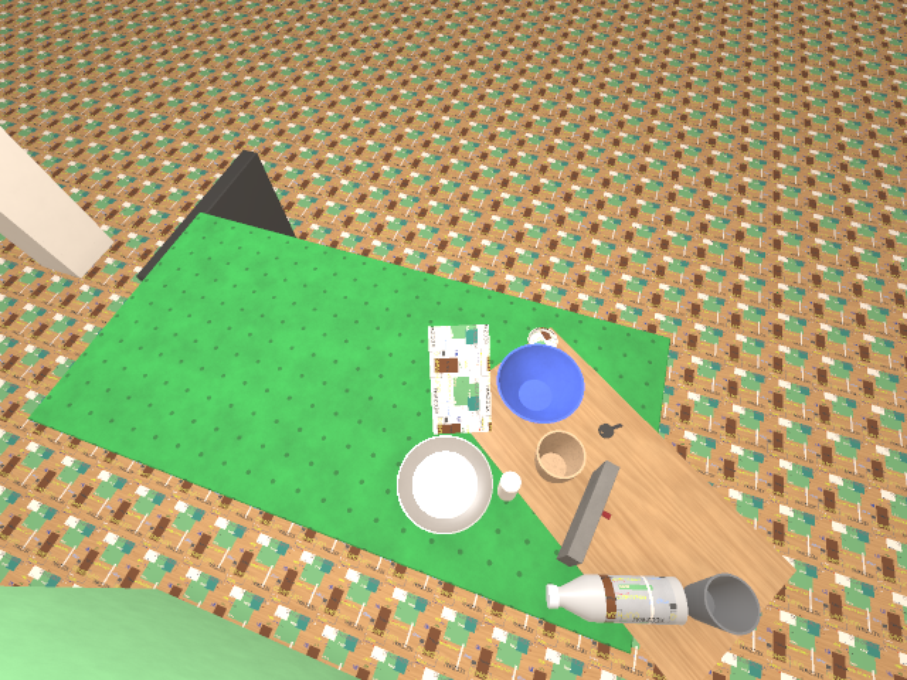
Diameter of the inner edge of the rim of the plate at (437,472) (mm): 156 mm
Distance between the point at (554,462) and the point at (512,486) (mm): 122 mm
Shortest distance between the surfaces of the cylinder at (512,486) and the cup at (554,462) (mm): 36 mm
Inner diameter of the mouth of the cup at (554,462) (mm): 70 mm
